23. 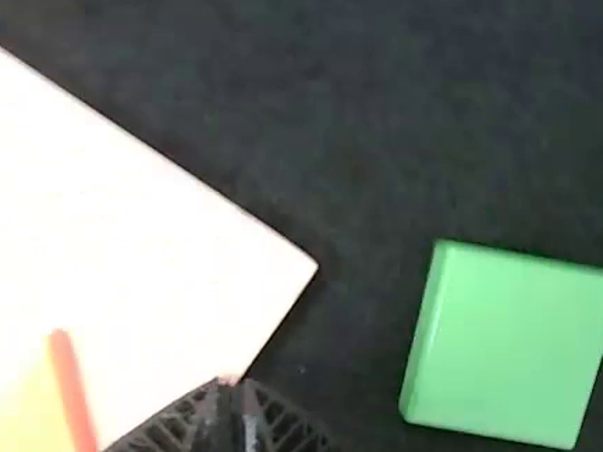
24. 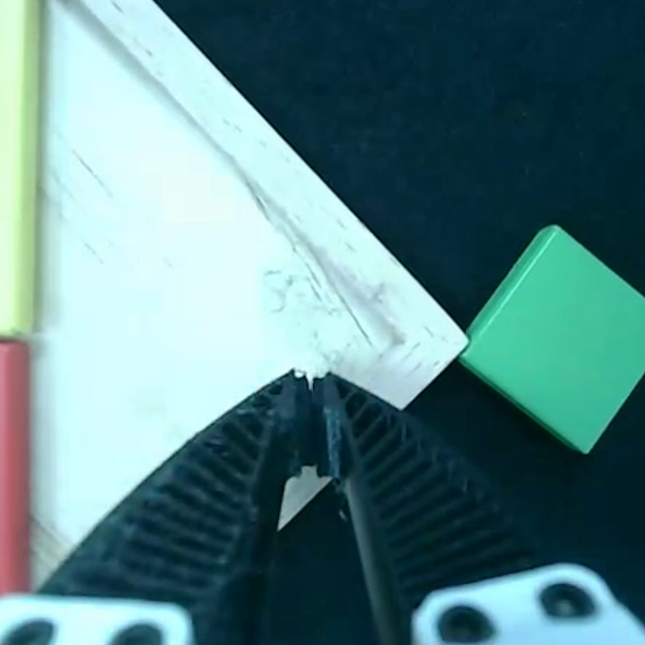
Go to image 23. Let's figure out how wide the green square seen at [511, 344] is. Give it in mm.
37mm
